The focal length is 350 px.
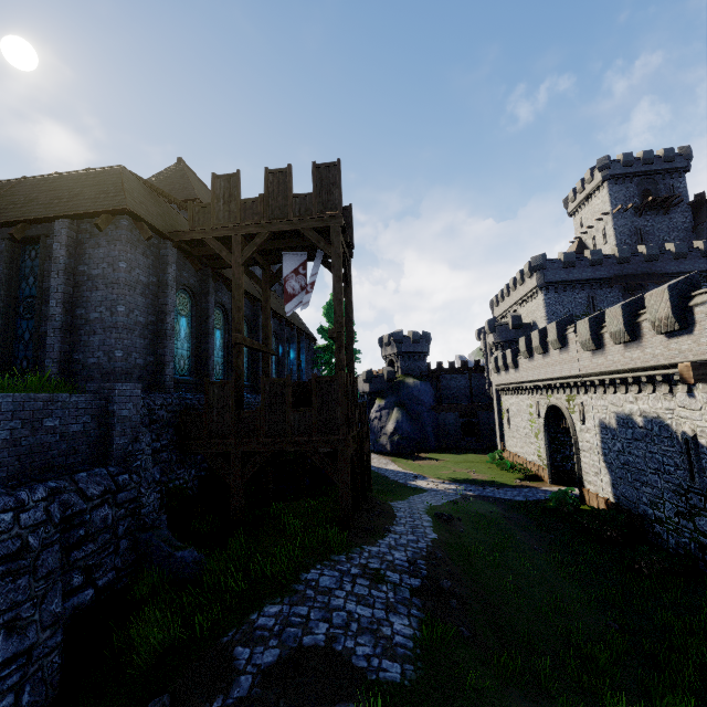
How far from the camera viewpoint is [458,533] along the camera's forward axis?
1410 cm

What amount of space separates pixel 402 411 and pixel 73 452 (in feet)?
141

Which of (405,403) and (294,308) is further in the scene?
(405,403)

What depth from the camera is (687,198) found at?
155ft

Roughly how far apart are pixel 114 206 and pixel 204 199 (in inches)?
528

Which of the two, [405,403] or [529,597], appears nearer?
[529,597]

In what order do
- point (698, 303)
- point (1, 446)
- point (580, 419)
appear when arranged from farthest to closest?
point (580, 419)
point (698, 303)
point (1, 446)

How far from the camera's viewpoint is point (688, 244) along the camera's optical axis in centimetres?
4647

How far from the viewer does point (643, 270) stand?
41.1 meters

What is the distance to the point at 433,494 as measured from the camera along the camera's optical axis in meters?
26.3

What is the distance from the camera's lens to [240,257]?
13359mm

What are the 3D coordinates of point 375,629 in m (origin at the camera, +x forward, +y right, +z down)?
(7.09, 0.43, 5.52)

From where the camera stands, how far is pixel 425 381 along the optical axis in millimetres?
52594

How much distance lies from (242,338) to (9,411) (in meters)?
6.68

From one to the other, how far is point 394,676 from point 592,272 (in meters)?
47.6

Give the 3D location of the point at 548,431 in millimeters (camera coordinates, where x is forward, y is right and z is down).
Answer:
(28828, 15901, 6351)

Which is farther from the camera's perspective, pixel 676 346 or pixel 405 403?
pixel 405 403

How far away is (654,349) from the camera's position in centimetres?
1576

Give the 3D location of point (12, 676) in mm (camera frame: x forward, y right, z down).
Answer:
(5703, -5498, 5213)

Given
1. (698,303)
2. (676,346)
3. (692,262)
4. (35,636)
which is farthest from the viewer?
(692,262)

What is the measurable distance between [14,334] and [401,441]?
1607 inches

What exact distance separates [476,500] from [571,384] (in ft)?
33.1

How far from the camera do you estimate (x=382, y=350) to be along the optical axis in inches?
2331
